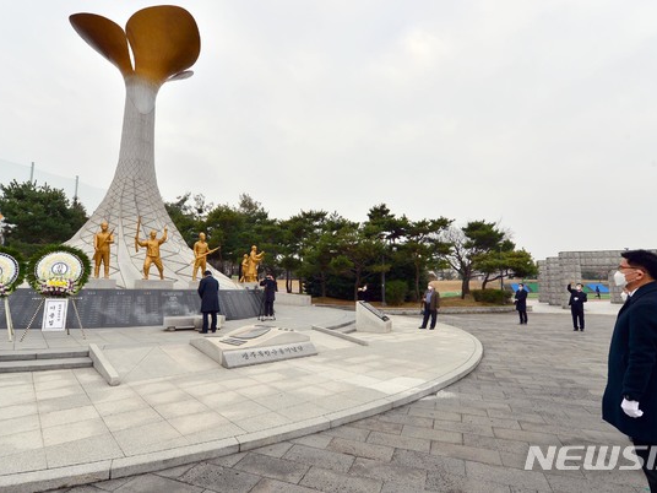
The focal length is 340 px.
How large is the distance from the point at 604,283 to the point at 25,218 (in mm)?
59759

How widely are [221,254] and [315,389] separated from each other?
26.6 meters

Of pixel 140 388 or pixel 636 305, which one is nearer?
pixel 636 305

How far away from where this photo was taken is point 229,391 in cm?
466

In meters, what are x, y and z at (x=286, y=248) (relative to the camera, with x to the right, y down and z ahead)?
(-3.80, 0.19, 30.57)

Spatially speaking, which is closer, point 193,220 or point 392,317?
point 392,317

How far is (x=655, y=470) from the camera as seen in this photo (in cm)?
229

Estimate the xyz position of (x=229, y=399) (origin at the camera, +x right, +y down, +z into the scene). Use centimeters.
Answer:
(-127, 196, 437)

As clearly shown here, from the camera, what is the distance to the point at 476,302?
1107 inches

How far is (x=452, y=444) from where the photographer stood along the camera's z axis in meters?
3.46

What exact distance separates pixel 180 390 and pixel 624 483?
15.6ft

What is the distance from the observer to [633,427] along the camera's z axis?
7.92 ft

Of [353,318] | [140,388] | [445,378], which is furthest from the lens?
[353,318]

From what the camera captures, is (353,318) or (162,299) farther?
(353,318)

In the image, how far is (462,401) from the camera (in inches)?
191

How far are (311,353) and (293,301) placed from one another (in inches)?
527

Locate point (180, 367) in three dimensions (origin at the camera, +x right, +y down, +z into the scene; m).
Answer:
(-2.52, 2.06, 5.78)

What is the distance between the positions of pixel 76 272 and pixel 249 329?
455cm

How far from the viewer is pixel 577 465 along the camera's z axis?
315 centimetres

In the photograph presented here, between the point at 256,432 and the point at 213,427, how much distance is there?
474 millimetres

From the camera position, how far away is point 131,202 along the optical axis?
1806 cm

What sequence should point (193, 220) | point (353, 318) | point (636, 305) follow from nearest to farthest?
1. point (636, 305)
2. point (353, 318)
3. point (193, 220)

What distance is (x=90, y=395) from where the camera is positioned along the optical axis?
4.40 metres
